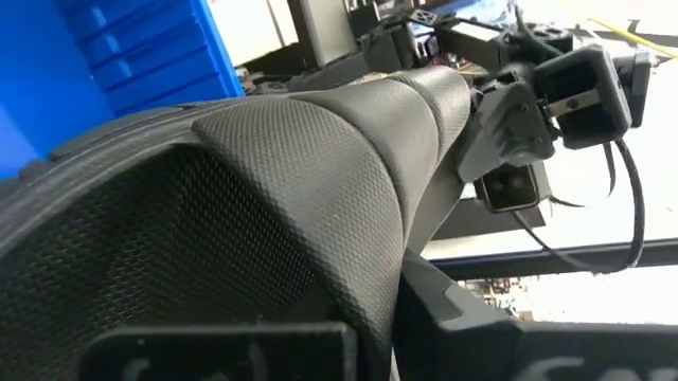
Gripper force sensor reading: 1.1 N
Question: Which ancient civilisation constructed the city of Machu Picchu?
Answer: The Inca

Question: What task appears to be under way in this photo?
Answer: Handling a black textured item

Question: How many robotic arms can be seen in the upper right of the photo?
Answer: One

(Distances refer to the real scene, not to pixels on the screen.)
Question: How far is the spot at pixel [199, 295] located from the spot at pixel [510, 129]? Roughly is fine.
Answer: 24 cm

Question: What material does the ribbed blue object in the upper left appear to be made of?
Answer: Plastic

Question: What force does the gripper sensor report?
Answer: The gripper sensor reports a force of 1.1 N.

